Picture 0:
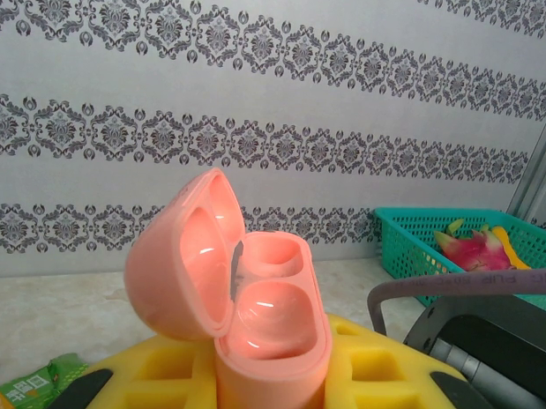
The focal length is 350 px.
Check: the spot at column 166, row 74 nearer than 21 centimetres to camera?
No.
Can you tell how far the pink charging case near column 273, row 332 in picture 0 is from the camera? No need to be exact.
7 centimetres.
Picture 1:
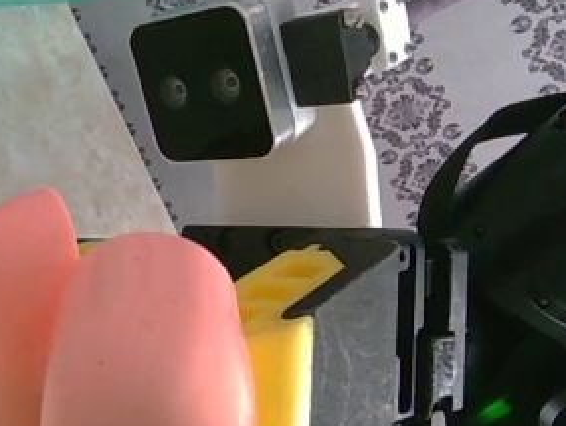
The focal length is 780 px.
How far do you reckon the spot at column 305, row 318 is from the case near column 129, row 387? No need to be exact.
8 centimetres.
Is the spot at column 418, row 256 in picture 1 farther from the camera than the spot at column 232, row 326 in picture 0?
Yes.
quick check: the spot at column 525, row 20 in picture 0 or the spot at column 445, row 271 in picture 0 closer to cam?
The spot at column 445, row 271 in picture 0.
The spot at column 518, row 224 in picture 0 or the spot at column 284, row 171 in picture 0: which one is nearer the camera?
The spot at column 284, row 171 in picture 0.
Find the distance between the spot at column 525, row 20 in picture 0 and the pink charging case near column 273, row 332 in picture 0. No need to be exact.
76 centimetres.
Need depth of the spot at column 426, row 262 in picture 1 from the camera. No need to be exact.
20 centimetres.
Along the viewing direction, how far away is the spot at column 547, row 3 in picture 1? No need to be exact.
66 centimetres.
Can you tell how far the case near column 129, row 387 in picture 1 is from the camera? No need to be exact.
7 centimetres.
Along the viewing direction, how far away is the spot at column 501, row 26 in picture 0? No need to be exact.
58 centimetres.
